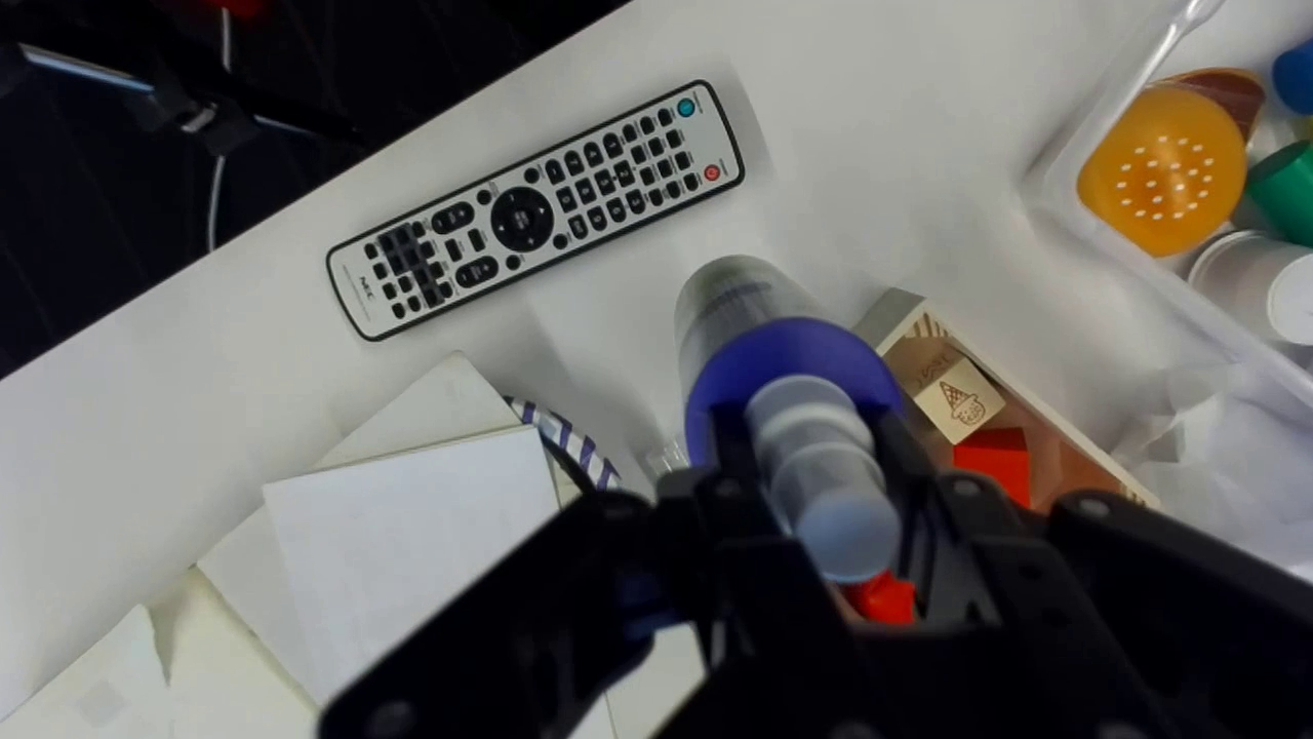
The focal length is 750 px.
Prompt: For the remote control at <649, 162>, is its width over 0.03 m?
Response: yep

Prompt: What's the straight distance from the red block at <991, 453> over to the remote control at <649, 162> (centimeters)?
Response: 21

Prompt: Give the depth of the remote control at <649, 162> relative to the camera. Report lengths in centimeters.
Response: 35

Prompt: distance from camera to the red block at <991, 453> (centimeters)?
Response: 35

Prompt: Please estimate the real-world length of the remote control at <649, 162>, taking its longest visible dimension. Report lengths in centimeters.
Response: 20

